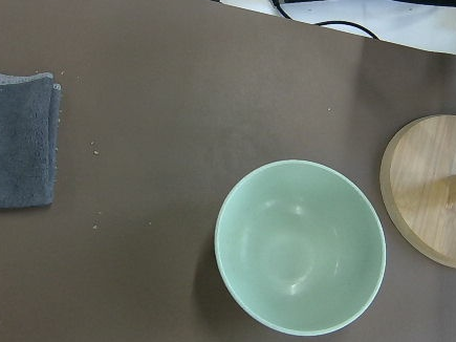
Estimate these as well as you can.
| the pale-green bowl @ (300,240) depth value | 418 millimeters. |
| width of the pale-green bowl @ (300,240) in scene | 133 millimeters. |
